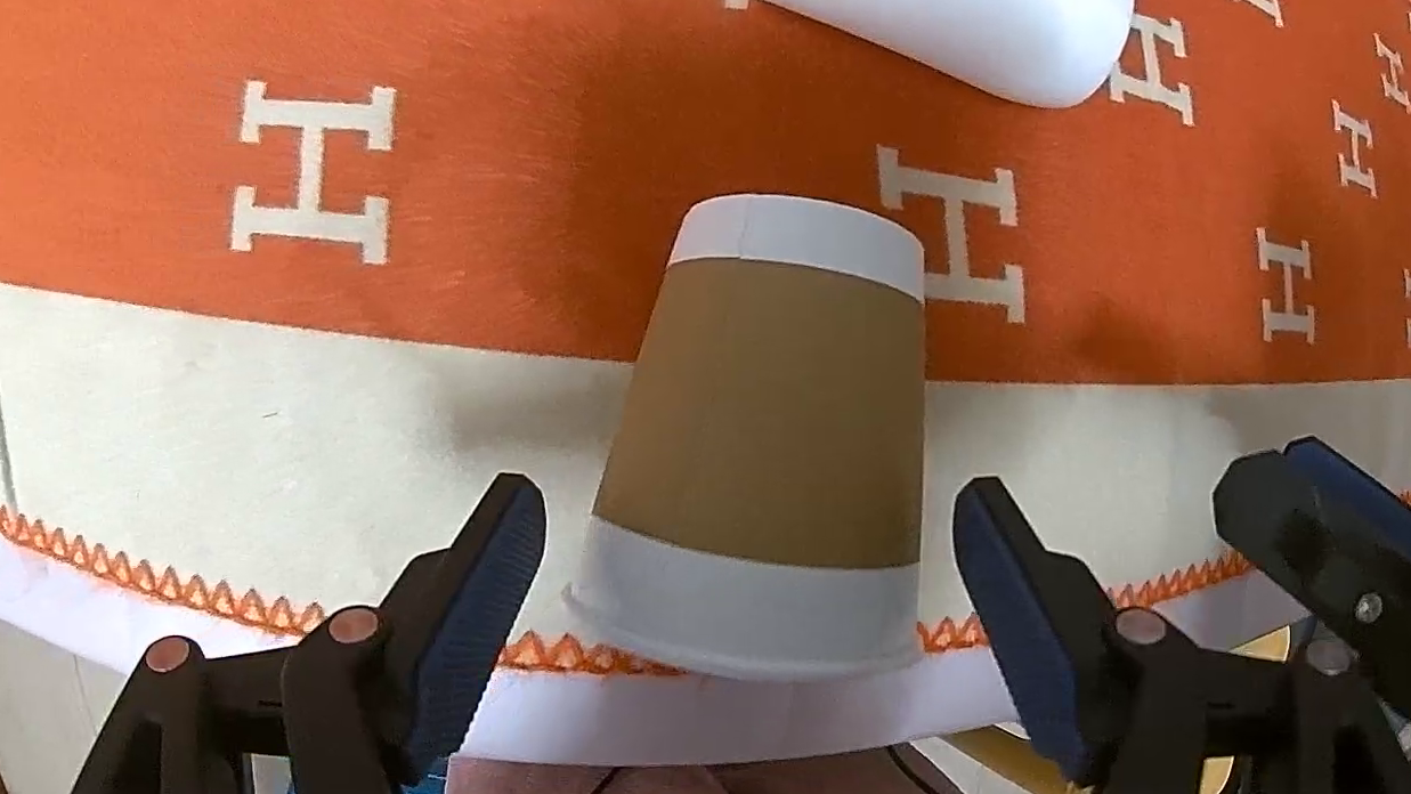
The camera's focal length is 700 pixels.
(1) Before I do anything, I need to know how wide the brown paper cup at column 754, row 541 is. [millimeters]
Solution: 56 mm
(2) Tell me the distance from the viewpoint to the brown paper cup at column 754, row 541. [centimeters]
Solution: 10.7 cm
